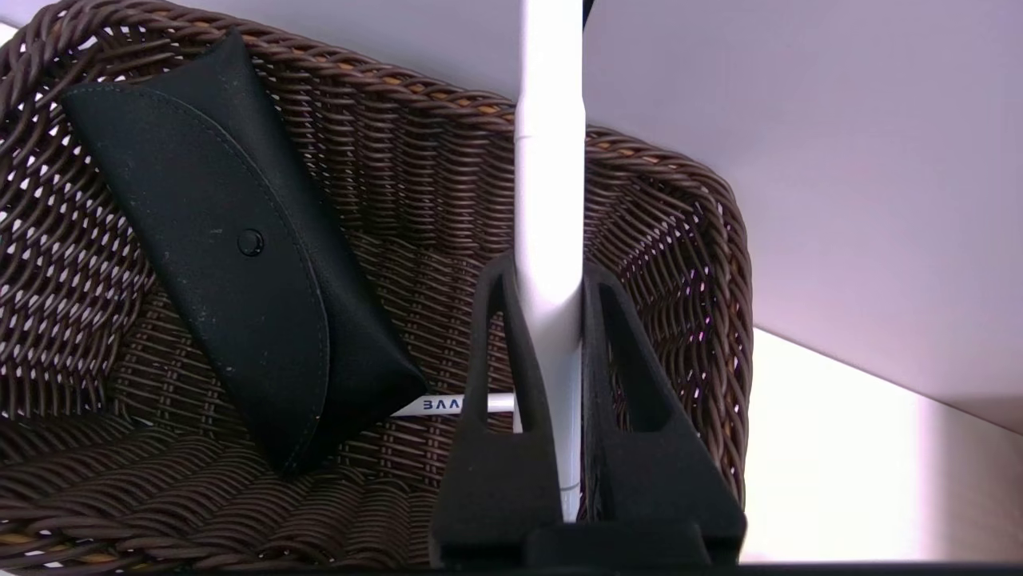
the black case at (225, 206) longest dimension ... 0.162 meters
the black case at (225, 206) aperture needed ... 0.069 meters
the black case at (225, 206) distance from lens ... 0.199 meters
